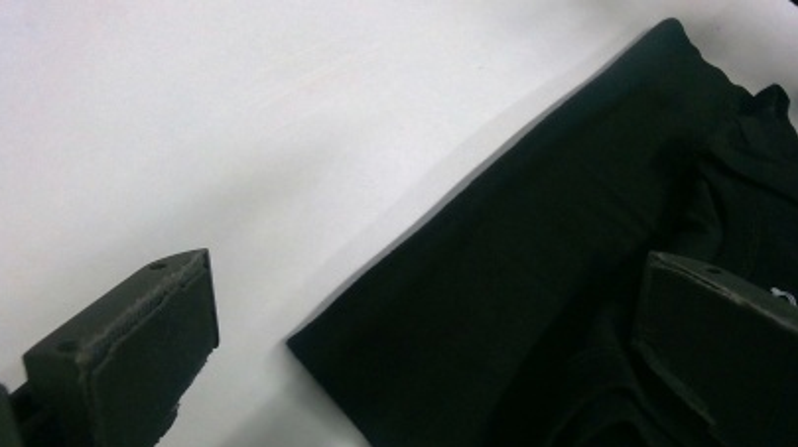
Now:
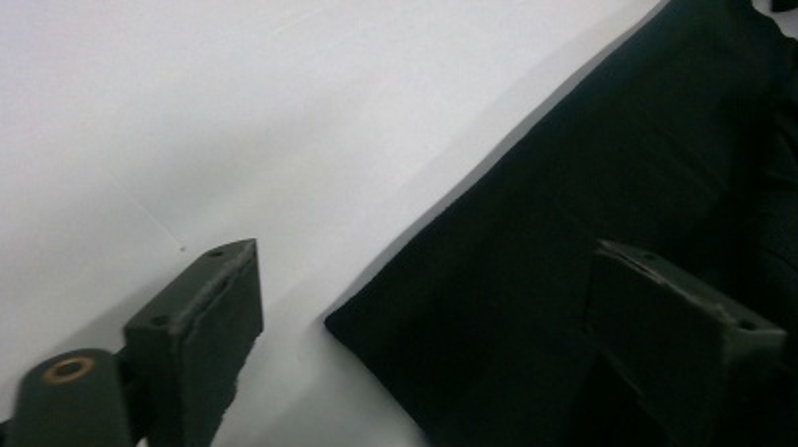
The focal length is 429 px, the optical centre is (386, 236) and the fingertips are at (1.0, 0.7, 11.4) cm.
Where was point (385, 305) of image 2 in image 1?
[337, 331]
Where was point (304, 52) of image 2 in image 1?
[280, 121]
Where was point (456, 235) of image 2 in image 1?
[399, 273]
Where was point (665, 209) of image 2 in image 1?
[593, 248]
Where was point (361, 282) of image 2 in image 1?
[318, 311]
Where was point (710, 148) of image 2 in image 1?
[643, 193]
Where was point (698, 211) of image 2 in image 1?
[625, 249]
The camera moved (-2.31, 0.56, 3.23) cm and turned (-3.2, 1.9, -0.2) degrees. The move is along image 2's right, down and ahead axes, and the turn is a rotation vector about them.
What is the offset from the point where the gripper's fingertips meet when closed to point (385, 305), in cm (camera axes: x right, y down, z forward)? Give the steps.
Match in image 1: (337, 331)
Lens distortion: small
With the camera's turn undone = (337, 331) rotated by (3.2, -1.9, 0.2) degrees = (323, 306)
Shift in x = 323 − 385 = -62 px
Pixels from centre = 323 − 386 = -63 px
Depth = (focal length × move right − pixels from centre × move ahead) ÷ shift = (429 × (-2.31) − (-63) × 3.23) ÷ (-62) = (-990.99 − (-203.49)) ÷ (-62) = -787.5 ÷ (-62) = 12.7 cm
Right of the camera = (x − centre x) × depth ÷ focal length = (385 − 386) × 12.7 ÷ 429 = 0.0 cm
Down from the camera = (y − centre y) × depth ÷ focal length = (305 − 236) × 12.7 ÷ 429 = 2.0 cm
From the fingertips = (right, down, depth) − fingertips = (0.0, 2.0, 12.7) − (1.0, 0.7, 11.4) = (-1.0, 1.3, 1.3) cm
Between the fingers? maybe
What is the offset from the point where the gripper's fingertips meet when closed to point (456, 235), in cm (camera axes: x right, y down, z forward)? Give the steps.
Match in image 1: (399, 273)
Lens distortion: small
With the camera's turn undone = (399, 273) rotated by (3.2, -1.9, 0.2) degrees = (385, 249)
Shift in x = 385 − 456 = -71 px
Pixels from centre = 385 − 386 = -1 px
Depth = (focal length × move right − pixels from centre × move ahead) ÷ shift = (429 × (-2.31) − (-1) × 3.23) ÷ (-71) = (-990.99 − (-3.23)) ÷ (-71) = -987.76 ÷ (-71) = 13.9 cm
Right of the camera = (x − centre x) × depth ÷ focal length = (456 − 386) × 13.9 ÷ 429 = 2.3 cm
Down from the camera = (y − centre y) × depth ÷ focal length = (235 − 236) × 13.9 ÷ 429 = 0.0 cm
From the fingertips = (right, down, depth) − fingertips = (2.3, 0.0, 13.9) − (1.0, 0.7, 11.4) = (1.3, -0.7, 2.5) cm
Between the fingers? no
